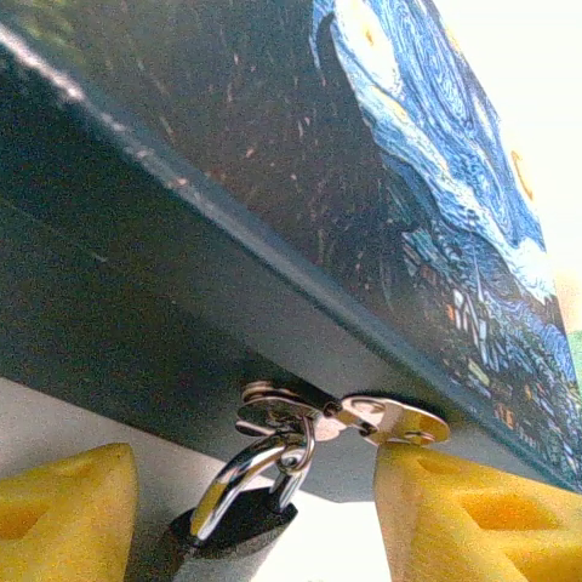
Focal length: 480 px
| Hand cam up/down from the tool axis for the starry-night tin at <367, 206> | Up. |
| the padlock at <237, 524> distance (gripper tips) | 1.1 centimetres. |
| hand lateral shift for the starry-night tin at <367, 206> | Right 1.7 centimetres. |
